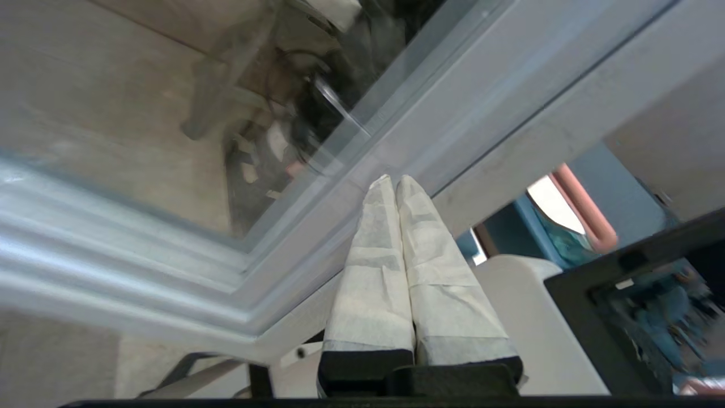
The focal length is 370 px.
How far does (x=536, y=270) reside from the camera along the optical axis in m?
0.188

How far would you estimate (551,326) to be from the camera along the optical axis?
0.176 meters

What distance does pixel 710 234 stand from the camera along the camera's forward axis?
0.587 ft

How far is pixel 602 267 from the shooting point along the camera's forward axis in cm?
17.9

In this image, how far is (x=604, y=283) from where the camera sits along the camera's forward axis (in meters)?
0.175

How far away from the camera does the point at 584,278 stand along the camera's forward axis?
0.583 feet
